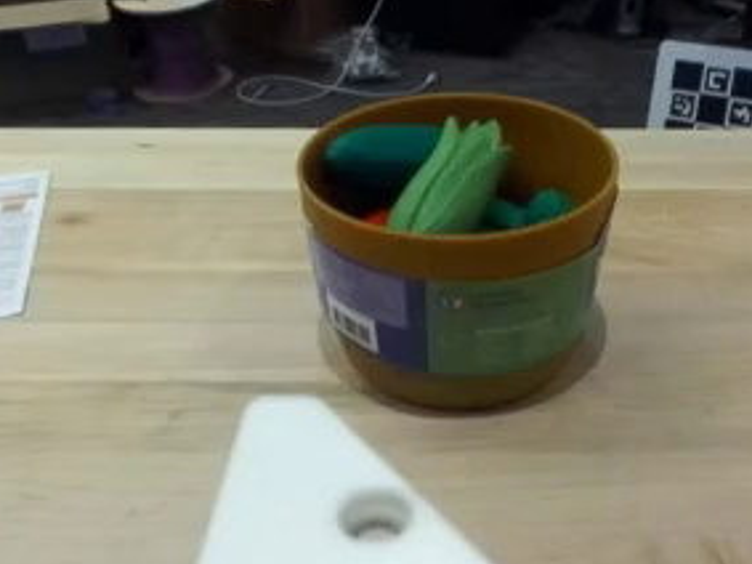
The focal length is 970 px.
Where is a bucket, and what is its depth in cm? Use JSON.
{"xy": [458, 309], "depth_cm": 40.0}
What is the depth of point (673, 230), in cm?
56.6
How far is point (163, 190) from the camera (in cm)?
60.8
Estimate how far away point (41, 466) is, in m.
0.41
